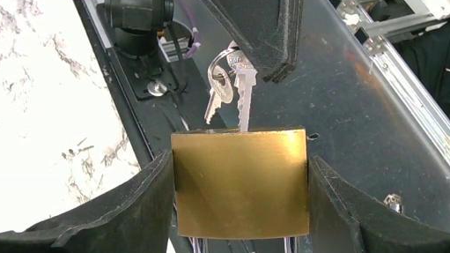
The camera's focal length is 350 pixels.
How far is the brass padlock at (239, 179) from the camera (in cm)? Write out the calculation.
Actual size ≈ 4.4 cm
Endpoints: (238, 132), (242, 239)
Apparent size = sqrt((242 - 238)^2 + (239 - 132)^2) = 107 px
Depth = focal length * actual size / apparent size = 350 * 4.4 / 107 = 14.4 cm
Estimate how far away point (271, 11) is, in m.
0.133
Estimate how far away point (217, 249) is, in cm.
46.1
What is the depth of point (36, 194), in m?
0.424
